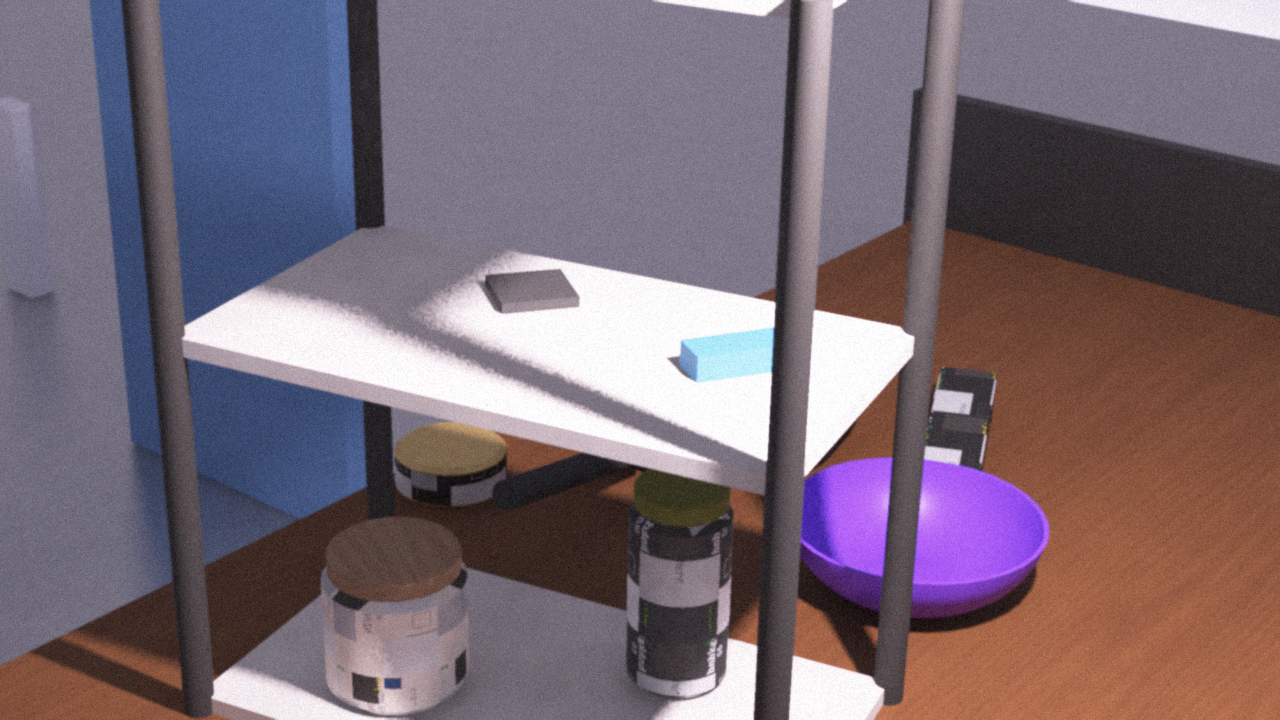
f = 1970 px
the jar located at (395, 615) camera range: 1169 mm
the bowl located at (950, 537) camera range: 1421 mm
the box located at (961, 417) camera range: 1549 mm
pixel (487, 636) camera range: 1288 mm
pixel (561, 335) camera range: 1134 mm
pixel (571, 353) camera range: 1111 mm
